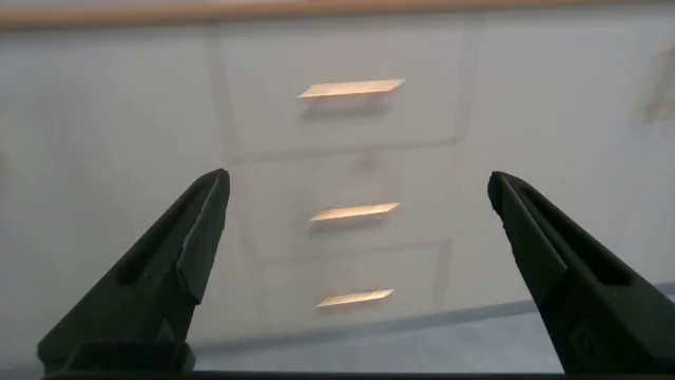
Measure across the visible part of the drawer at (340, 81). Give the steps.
Actual size ≈ 36.7 cm
Edge pixels: (229, 91), (457, 72)
Size in pixels = √((457 − 229)² + (91 − 72)²) = 229 px
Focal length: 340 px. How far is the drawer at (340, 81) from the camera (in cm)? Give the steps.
Depth = focal length × actual size ÷ size in pixels = 340 × 36.7 ÷ 229 = 54.5 cm
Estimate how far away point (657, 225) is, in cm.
79.3
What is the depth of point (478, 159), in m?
0.64
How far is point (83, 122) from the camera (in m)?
0.52
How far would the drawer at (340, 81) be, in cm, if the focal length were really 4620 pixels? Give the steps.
Depth = focal length × actual size ÷ size in pixels = 4620 × 36.7 ÷ 229 = 740.4 cm
